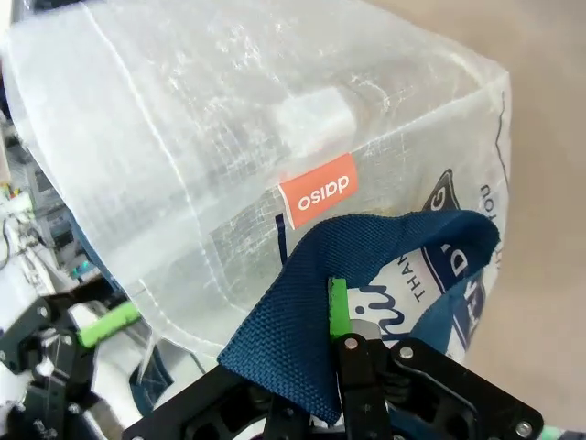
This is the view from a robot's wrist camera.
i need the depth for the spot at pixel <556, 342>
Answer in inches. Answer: 11.9 in.
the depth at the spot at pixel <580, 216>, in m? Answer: 0.245 m.
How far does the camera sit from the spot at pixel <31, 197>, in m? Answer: 1.805 m.
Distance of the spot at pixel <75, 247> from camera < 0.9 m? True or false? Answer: False.
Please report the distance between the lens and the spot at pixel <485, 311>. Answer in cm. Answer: 34.0 cm.
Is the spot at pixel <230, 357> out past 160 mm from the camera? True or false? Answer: False.
